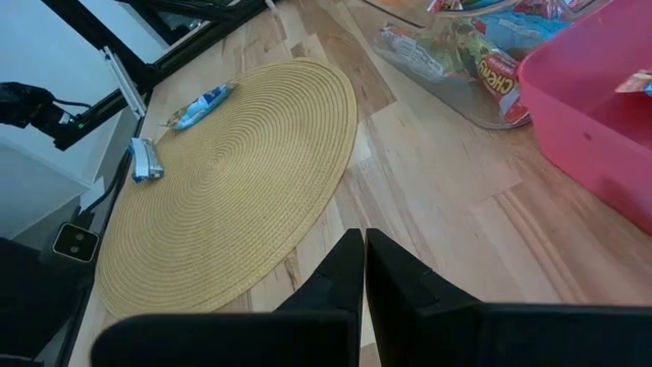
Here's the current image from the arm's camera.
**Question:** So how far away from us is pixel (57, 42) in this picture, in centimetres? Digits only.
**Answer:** 227.9

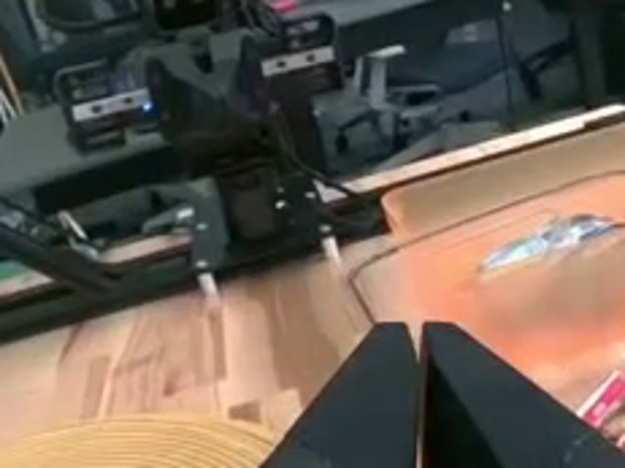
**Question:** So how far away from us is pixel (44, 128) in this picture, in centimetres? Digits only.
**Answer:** 142.3

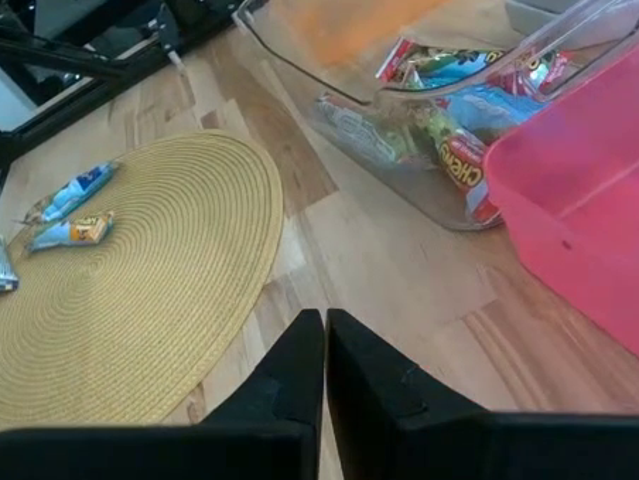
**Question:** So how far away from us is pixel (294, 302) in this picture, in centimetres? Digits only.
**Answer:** 28.6

